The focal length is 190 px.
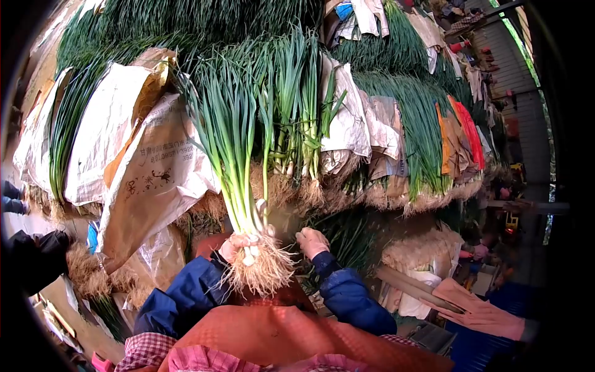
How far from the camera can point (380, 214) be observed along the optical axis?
1.492 meters

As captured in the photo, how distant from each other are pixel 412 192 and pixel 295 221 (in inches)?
28.20

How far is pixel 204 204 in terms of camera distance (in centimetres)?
58.9

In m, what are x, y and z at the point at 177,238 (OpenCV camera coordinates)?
(-0.695, 0.384, 0.952)

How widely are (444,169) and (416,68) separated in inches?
45.74

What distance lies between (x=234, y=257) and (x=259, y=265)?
5.3cm

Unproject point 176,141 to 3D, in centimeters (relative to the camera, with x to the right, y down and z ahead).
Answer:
(-38.4, -11.0, 54.0)

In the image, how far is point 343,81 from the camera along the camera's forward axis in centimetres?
73.0

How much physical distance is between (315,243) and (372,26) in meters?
1.597

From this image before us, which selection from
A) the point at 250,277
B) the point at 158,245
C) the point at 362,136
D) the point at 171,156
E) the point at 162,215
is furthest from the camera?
the point at 158,245

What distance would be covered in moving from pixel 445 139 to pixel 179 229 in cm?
169.6

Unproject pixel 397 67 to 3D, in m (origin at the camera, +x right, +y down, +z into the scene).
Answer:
(0.868, -0.891, 1.218)

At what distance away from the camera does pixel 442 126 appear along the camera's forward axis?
84.8cm

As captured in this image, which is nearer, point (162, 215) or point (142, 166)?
point (142, 166)

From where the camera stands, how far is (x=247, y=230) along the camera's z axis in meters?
0.345

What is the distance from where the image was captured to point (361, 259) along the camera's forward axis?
1403mm

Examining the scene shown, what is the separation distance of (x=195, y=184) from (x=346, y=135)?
19.97 inches

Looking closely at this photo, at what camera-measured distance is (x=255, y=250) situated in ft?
1.082

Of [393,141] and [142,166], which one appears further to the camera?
[393,141]

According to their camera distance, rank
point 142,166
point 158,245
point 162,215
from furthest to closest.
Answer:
point 158,245 → point 162,215 → point 142,166

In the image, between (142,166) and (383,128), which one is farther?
(383,128)

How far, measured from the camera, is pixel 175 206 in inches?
19.94

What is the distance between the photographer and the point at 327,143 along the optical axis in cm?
59.9
